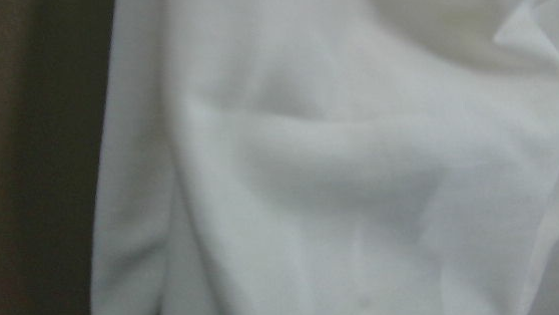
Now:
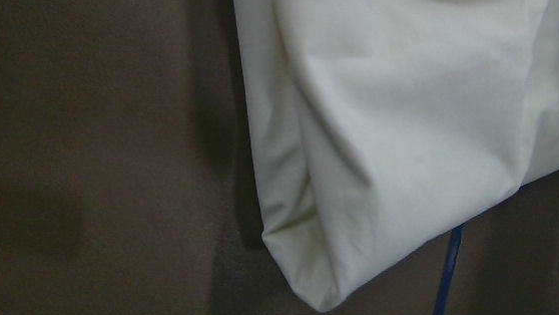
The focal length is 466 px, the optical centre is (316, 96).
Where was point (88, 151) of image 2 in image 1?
out of view
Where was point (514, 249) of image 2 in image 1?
out of view
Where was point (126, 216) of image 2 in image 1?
out of view
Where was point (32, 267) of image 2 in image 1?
out of view
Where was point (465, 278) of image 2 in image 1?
out of view
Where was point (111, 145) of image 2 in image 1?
out of view
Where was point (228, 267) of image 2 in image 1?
out of view
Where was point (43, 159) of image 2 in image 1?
out of view
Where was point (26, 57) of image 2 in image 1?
out of view
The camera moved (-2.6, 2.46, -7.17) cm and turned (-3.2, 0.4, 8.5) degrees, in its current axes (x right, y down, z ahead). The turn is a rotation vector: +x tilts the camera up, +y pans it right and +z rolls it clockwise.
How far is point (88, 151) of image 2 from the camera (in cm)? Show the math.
Match in image 1: out of view, so can't triangulate
Estimated depth ~ 16.5 cm
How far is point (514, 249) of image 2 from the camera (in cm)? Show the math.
Match in image 1: out of view, so can't triangulate
Estimated depth ~ 31.2 cm
